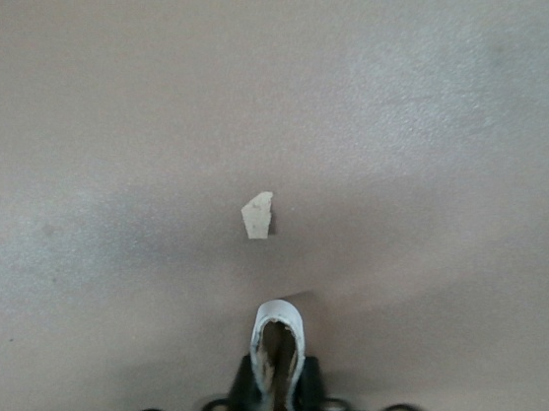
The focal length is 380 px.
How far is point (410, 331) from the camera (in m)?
0.15
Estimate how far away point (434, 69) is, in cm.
13.1
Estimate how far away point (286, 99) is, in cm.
13.6
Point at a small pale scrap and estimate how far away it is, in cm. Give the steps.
Pixel: (256, 212)
Endpoints: (254, 239), (257, 196)
Span in pixels = sqrt((257 - 254)^2 + (239 - 196)^2) = 43 px
True span: about 1.6 cm
Depth = focal length * true span / span in pixels = 380 * 1.6 / 43 = 14.1 cm
